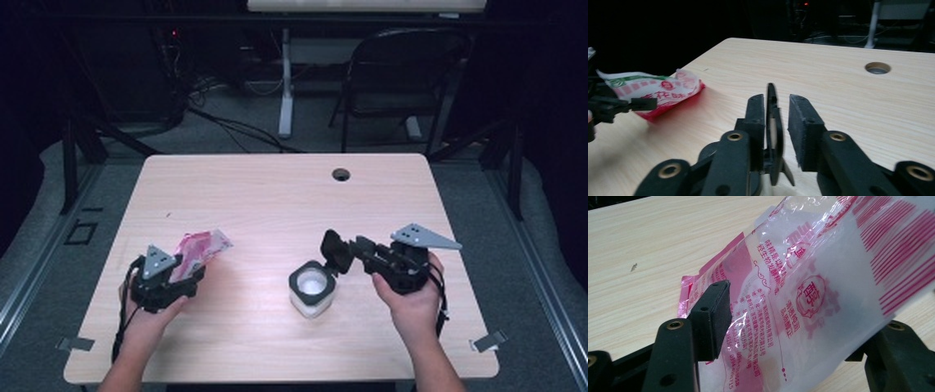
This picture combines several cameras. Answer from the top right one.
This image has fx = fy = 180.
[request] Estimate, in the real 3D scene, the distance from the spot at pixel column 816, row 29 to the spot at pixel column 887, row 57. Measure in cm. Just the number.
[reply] 162.2
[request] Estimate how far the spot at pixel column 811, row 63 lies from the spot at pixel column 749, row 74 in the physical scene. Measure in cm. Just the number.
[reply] 16.5
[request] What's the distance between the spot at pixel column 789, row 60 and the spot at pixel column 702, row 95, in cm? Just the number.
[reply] 25.3
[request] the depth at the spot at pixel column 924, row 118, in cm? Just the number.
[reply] 27.5
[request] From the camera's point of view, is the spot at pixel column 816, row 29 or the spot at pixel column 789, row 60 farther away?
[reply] spot at pixel column 816, row 29
